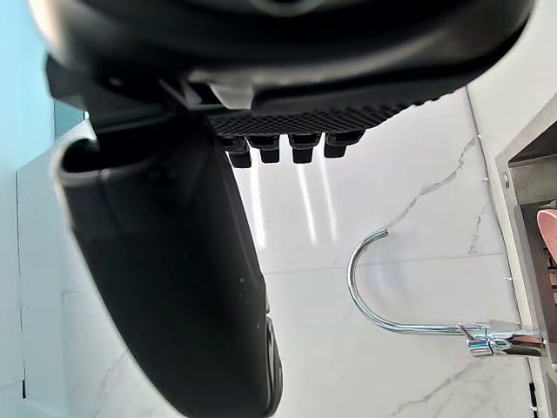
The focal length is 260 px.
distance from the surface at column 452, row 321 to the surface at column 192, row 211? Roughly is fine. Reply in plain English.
The surface at column 452, row 321 and the surface at column 192, row 211 are 0.71 metres apart.

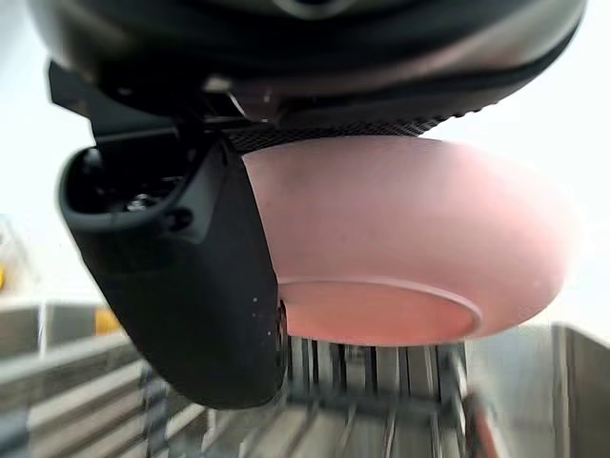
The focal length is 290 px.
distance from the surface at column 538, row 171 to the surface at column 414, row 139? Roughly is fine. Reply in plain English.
The surface at column 538, row 171 and the surface at column 414, row 139 are 0.04 metres apart.

